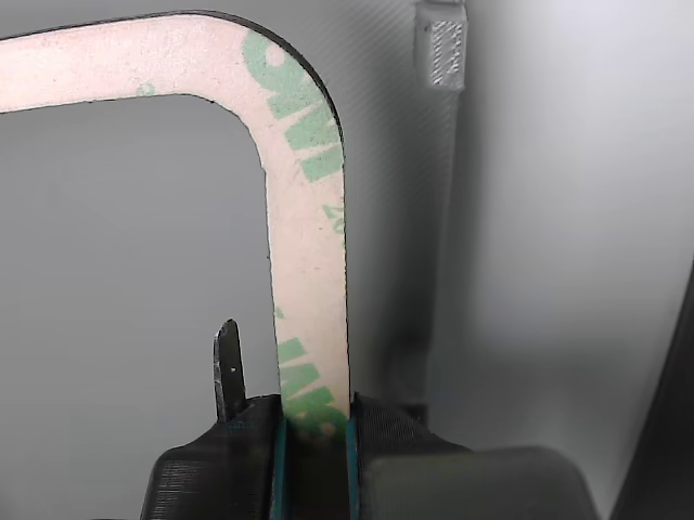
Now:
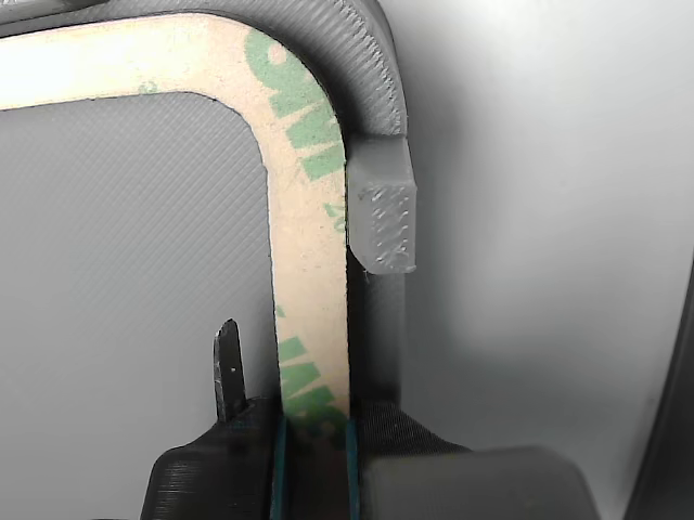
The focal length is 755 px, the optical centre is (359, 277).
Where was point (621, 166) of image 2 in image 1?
[647, 82]
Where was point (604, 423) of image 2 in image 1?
[626, 324]
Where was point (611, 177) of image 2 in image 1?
[638, 90]
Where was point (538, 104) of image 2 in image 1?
[577, 21]
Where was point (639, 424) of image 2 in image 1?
[658, 330]
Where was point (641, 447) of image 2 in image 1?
[659, 356]
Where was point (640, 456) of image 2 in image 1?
[658, 365]
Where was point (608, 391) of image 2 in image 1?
[631, 292]
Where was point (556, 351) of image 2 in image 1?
[586, 245]
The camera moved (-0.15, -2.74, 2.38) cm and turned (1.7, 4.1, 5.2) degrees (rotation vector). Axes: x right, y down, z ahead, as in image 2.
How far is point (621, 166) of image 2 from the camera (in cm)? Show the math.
Match in image 1: (647, 82)
Lens distortion: too large to triangulate
Depth ≈ 16.2 cm
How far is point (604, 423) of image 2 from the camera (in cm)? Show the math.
Match in image 1: (626, 324)
Lens distortion: too large to triangulate
Depth ≈ 19.8 cm
